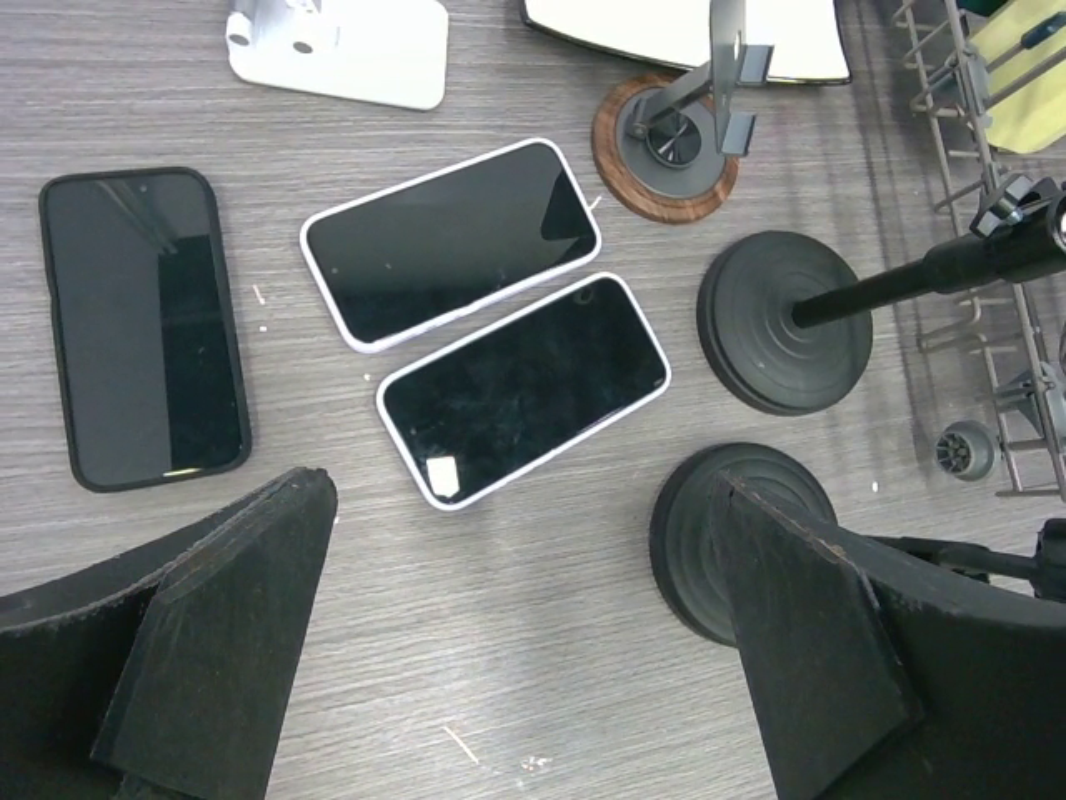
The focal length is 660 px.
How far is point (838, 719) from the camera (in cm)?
8.9
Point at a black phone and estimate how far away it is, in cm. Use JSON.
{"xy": [490, 407], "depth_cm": 33.4}
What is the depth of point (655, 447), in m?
0.364
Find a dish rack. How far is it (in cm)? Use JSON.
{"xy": [950, 99], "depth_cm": 37.9}
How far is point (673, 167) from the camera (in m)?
0.380
